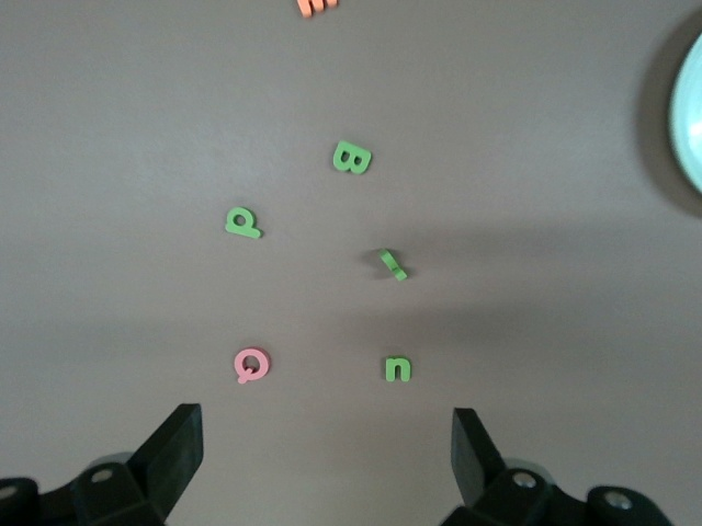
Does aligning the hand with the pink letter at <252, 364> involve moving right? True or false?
False.
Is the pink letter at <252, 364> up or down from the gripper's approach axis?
down
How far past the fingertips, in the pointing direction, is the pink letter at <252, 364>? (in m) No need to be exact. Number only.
0.25
